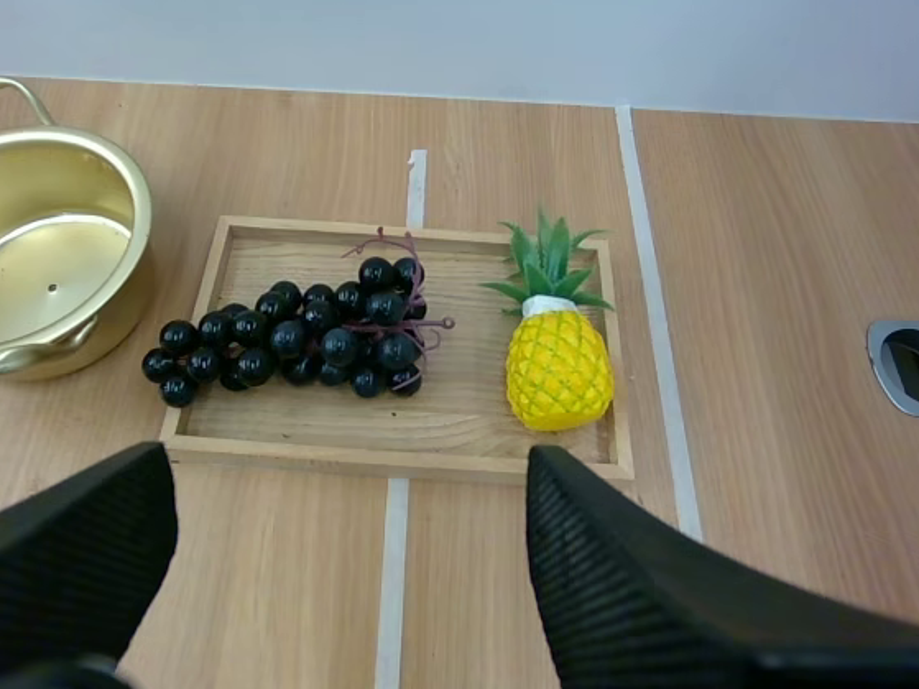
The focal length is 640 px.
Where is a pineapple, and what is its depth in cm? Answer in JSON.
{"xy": [558, 367], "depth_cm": 33.3}
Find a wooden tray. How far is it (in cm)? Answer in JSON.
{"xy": [459, 433], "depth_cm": 37.3}
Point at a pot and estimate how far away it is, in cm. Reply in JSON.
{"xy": [20, 227], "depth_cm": 42.7}
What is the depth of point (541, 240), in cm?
37.7
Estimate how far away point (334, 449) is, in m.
0.35
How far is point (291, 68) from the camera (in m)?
0.50
